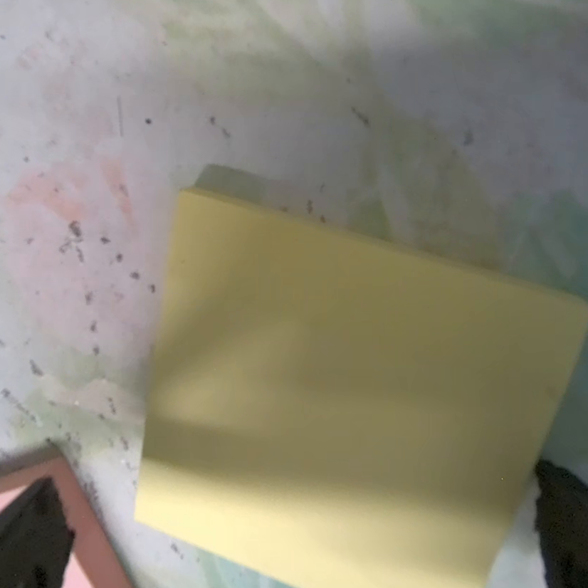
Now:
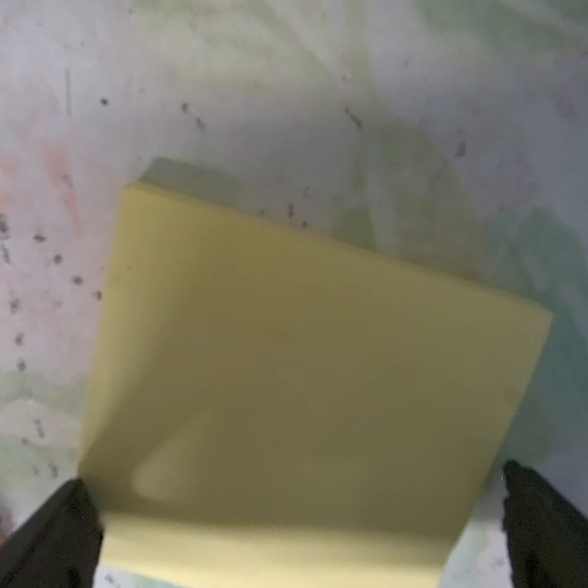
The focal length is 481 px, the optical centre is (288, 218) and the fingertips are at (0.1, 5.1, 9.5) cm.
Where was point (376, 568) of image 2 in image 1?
[419, 560]
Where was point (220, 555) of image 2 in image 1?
[269, 531]
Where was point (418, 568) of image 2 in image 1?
[463, 565]
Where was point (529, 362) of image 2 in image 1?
[570, 357]
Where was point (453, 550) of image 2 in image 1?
[499, 551]
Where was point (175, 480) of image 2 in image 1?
[221, 455]
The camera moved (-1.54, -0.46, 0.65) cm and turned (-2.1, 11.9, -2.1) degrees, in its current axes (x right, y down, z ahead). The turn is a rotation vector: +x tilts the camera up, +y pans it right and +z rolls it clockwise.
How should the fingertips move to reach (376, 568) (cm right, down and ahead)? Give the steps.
Same point in image 1: (419, 560)
Lens distortion: small
Without the rotation = (419, 560) rotated by (2.1, -11.9, 2.1) degrees = (303, 527)
Parallax in x = 303 − 376 = -73 px
Pixels from centre = 303 − 288 = 15 px
Depth = (focal length × move right − pixels from centre × move ahead) ÷ parallax = (481 × (-1.54) − 15 × 0.65) ÷ (-73) = (-740.74 − 9.75) ÷ (-73) = -750.49 ÷ (-73) = 10.3 cm
Right of the camera ≈ 1.9 cm
Down from the camera ≈ 7.0 cm
From the fingertips = (right, down, depth) − fingertips = (1.9, 7.0, 10.3) − (0.1, 5.1, 9.5) = (1.8, 1.9, 0.8) cm
Is that point where the fingertips would close? no
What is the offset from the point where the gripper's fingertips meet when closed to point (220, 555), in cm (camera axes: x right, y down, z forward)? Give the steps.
Same point in image 1: (269, 531)
Lens distortion: small
Without the rotation = (269, 531) rotated by (2.1, -11.9, 2.1) degrees = (157, 513)
Parallax in x = 157 − 220 = -63 px
Pixels from centre = 157 − 288 = -131 px
Depth = (focal length × move right − pixels from centre × move ahead) ÷ parallax = (481 × (-1.54) − (-131) × 0.65) ÷ (-63) = (-740.74 − (-85.15)) ÷ (-63) = -655.59 ÷ (-63) = 10.4 cm
Right of the camera ≈ -1.5 cm
Down from the camera ≈ 6.8 cm
From the fingertips = (right, down, depth) − fingertips = (-1.5, 6.8, 10.4) − (0.1, 5.1, 9.5) = (-1.6, 1.7, 0.9) cm
Is that point where the fingertips would close? no
